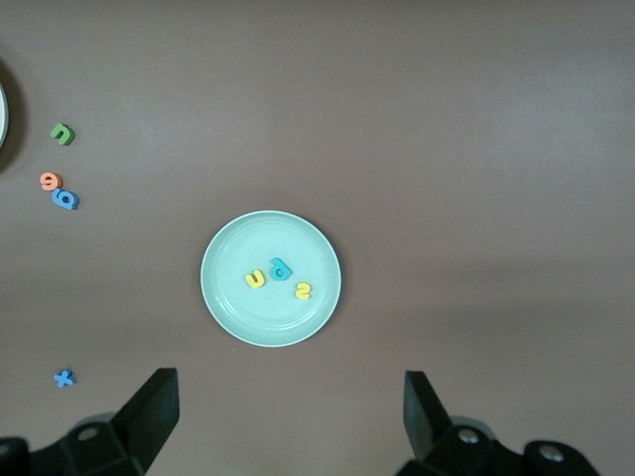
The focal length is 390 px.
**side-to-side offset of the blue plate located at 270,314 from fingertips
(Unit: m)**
Left by 0.059 meters

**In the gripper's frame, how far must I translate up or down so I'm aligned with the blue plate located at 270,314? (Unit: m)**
Down by 0.099 meters

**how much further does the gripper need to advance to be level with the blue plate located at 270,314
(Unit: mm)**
399 millimeters

